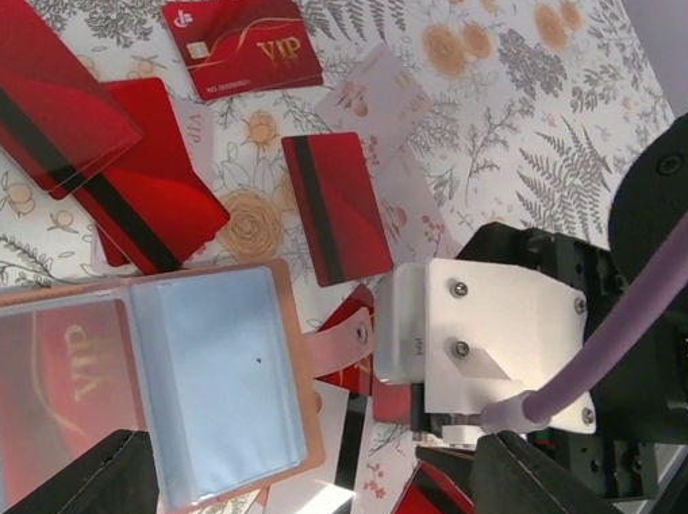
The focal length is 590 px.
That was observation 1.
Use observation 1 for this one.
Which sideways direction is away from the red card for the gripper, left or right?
right

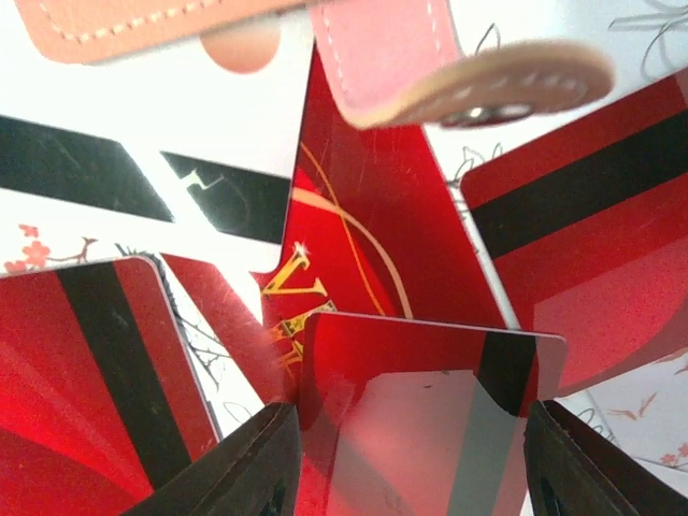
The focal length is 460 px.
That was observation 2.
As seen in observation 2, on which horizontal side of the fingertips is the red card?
right

